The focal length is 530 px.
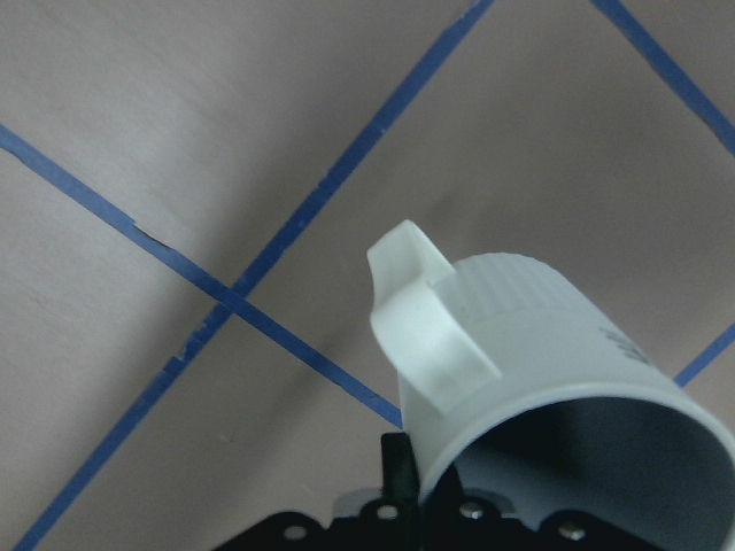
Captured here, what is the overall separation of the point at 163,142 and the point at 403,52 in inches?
4.85

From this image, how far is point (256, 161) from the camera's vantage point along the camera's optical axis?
263 mm

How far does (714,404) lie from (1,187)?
41.3 centimetres

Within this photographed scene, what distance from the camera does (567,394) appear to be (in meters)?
0.12

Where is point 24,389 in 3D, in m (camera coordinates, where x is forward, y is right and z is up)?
(0.291, -0.190, -0.061)

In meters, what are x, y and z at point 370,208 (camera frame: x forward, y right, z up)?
(0.274, 0.000, 0.036)

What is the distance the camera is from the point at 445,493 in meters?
0.12

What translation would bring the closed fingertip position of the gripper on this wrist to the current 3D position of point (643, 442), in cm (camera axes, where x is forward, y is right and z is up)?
(0.5, 7.2, 0.6)

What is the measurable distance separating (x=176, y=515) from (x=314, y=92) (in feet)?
0.85

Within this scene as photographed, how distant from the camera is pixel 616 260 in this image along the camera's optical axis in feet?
0.95

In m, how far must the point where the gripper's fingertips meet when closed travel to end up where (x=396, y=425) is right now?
0.16

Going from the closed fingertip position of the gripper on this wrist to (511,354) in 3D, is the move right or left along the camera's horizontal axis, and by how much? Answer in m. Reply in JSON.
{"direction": "right", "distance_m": 0.023}

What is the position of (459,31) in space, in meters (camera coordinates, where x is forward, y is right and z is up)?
(0.252, 0.042, 0.116)

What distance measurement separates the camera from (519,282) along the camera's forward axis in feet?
0.56

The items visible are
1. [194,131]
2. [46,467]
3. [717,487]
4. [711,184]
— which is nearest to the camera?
[717,487]

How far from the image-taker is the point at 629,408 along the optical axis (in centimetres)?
17.3

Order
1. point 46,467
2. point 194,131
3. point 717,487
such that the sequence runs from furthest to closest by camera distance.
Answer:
1. point 46,467
2. point 194,131
3. point 717,487

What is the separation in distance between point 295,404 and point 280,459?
3.8 centimetres

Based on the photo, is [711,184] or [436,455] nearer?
[436,455]

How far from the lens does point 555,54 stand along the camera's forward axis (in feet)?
0.84

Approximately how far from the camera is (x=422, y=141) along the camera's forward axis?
26.5cm

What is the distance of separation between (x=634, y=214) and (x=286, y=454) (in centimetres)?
23.7

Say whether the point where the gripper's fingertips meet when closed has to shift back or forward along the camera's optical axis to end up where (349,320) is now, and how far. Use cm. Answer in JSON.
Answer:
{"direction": "forward", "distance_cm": 13.1}

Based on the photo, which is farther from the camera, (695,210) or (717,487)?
(695,210)

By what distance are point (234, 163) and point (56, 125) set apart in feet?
0.28

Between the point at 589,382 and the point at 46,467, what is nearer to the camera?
the point at 589,382

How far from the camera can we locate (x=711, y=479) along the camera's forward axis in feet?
0.46
